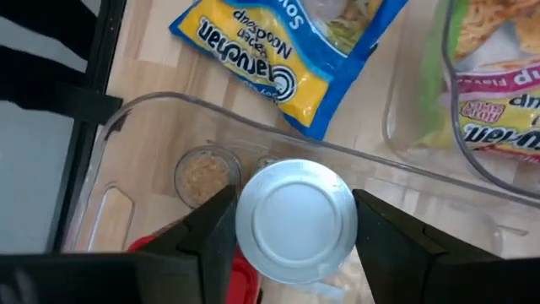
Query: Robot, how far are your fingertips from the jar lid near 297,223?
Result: 0.016 m
